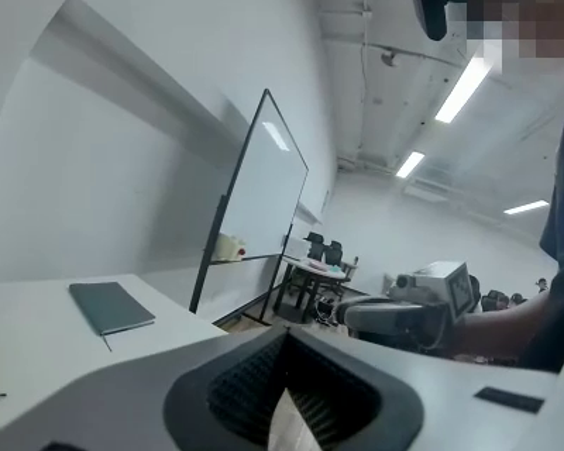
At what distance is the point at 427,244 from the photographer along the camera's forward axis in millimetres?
3553

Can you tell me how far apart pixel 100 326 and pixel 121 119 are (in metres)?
0.534

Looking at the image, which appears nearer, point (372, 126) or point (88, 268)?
point (88, 268)

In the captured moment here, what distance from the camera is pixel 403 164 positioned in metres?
2.752

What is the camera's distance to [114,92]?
1.413 ft

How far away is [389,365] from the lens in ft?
0.212

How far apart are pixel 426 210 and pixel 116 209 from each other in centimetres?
451.0

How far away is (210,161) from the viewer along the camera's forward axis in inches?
35.87

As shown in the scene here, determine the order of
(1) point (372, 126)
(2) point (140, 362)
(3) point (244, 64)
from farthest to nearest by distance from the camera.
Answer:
1. (1) point (372, 126)
2. (3) point (244, 64)
3. (2) point (140, 362)

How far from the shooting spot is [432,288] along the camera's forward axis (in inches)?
9.13

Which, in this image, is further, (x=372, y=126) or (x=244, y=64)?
(x=372, y=126)

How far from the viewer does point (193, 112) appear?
2.352 feet

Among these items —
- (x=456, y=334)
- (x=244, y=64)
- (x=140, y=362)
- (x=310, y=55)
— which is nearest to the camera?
(x=140, y=362)

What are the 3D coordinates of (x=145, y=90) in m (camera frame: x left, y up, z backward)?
(0.406, 0.403, -0.512)

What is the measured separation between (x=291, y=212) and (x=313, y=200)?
142.0 centimetres

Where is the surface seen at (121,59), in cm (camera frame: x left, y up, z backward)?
(42.6, 44.3, -40.2)

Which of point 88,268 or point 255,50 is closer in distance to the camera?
point 88,268

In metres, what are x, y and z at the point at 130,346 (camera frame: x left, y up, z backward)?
(0.279, -0.221, -0.311)

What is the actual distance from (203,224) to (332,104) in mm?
2132

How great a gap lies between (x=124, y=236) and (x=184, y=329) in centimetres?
40.8

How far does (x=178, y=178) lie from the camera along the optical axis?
0.773 metres

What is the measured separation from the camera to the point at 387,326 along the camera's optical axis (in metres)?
0.206

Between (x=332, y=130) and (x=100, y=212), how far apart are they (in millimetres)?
2731
